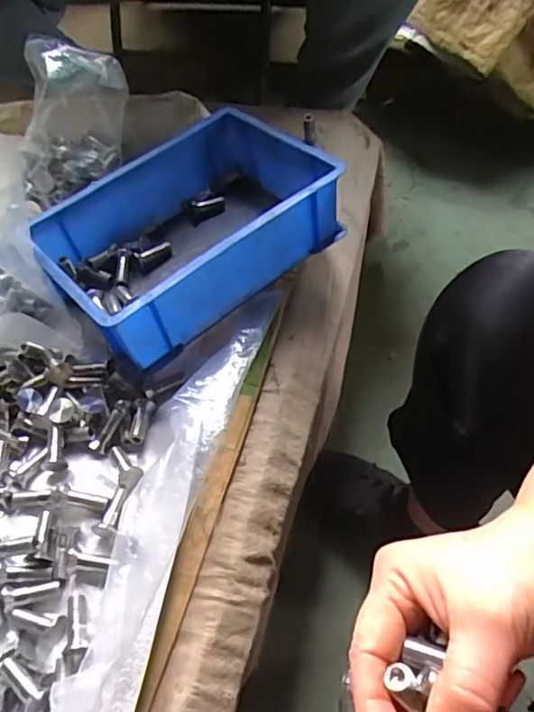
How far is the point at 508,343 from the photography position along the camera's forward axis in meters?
0.347

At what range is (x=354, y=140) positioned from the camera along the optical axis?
0.642 metres

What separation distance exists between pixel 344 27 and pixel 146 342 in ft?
1.745

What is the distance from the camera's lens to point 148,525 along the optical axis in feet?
1.273

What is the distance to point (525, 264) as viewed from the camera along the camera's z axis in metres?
0.354

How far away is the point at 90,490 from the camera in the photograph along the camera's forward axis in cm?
41.3

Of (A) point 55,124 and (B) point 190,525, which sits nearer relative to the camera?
(B) point 190,525

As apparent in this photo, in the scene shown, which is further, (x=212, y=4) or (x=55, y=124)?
(x=212, y=4)

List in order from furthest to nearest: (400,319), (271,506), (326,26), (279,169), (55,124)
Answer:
(400,319) → (326,26) → (55,124) → (279,169) → (271,506)

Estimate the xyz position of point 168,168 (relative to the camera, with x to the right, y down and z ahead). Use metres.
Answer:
(-0.096, -0.182, 0.546)

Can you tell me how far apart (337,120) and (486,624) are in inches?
22.06

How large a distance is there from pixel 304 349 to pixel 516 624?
31.9 centimetres

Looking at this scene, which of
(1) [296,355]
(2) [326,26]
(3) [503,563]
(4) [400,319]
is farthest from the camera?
(4) [400,319]

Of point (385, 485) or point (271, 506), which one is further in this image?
point (385, 485)

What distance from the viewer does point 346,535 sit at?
2.151 ft

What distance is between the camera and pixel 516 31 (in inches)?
34.80

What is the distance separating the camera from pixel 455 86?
954mm

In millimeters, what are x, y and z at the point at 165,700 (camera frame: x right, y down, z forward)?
(-64, 217, 354)

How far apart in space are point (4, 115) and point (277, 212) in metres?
0.394

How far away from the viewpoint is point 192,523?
15.84 inches

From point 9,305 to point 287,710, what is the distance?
1.653ft

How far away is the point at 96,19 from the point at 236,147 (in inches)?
26.26

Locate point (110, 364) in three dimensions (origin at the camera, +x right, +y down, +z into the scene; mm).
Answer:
(-132, 7, 477)
